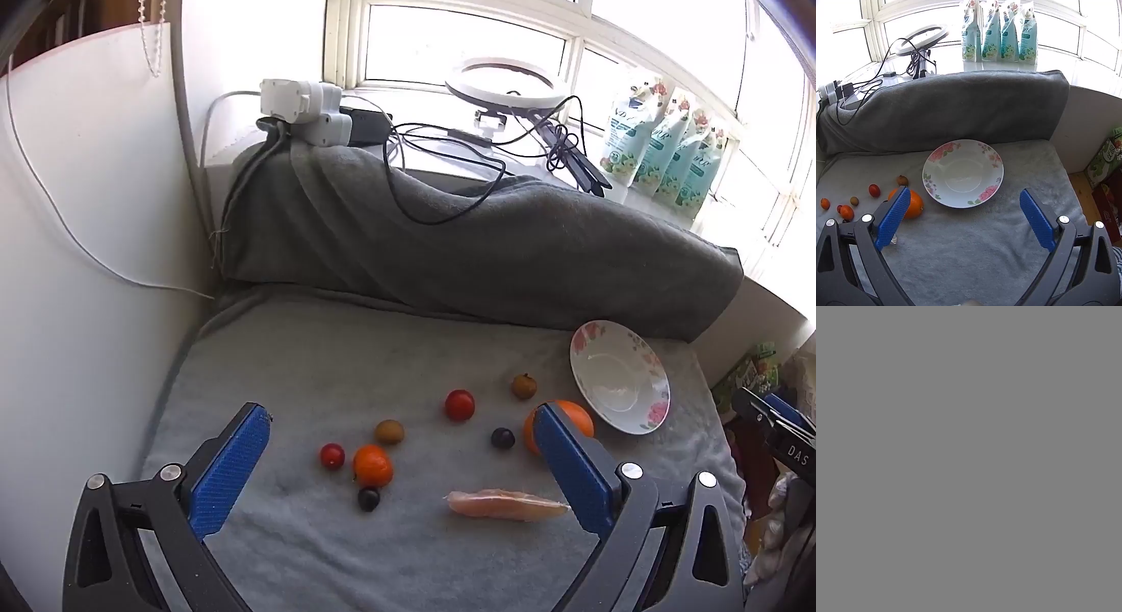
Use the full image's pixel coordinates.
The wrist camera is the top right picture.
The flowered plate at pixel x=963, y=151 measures 18.0 cm across.
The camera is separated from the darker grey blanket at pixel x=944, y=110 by 31.9 cm.
